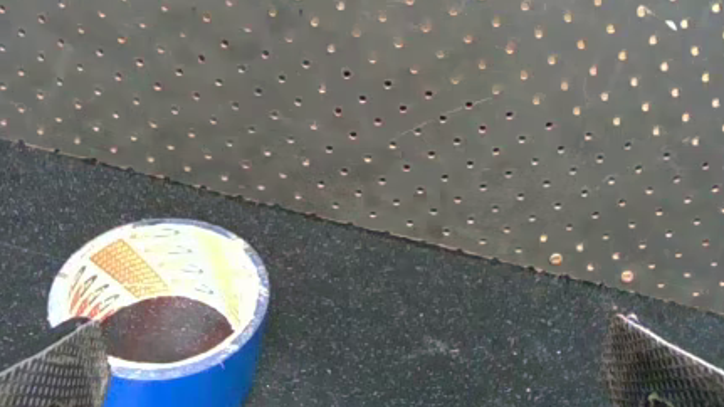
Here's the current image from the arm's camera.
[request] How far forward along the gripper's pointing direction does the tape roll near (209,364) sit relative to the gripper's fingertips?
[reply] Approx. 7.2 cm.
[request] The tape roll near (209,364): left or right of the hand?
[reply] It's left for the tape roll near (209,364).
